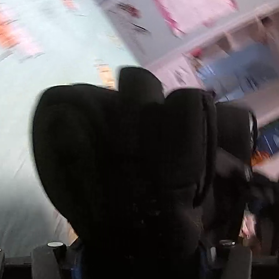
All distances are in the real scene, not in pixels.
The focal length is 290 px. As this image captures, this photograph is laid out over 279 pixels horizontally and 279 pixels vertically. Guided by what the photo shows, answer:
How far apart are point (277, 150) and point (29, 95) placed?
301.8cm

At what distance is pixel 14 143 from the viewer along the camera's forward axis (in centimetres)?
28.8

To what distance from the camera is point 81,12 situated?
94.3cm

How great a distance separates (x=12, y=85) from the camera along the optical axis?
34.0cm

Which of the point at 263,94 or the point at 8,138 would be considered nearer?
the point at 8,138

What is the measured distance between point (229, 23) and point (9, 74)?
246.7 cm

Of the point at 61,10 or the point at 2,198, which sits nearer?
the point at 2,198

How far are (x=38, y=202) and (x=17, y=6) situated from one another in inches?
15.43

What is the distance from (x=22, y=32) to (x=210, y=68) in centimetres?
299.3

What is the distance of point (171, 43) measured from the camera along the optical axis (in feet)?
8.089

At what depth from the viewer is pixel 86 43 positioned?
2.610 ft

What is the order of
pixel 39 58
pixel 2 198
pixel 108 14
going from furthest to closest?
pixel 108 14
pixel 39 58
pixel 2 198

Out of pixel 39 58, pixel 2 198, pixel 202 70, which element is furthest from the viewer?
pixel 202 70

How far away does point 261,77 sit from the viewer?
10.930ft

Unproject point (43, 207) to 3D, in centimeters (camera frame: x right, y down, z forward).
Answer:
(-9.9, 6.8, 27.9)

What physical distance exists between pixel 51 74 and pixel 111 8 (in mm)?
2055

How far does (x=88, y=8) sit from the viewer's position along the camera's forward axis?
110.7 centimetres

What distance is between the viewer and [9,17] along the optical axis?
0.415m

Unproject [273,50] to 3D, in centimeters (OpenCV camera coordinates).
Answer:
(160.9, -110.7, 310.2)

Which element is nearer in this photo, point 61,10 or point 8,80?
point 8,80

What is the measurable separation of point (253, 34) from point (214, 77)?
75.4 centimetres

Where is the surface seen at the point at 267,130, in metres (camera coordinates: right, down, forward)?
(1.438, -0.116, 3.015)

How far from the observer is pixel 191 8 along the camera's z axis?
2.302 metres
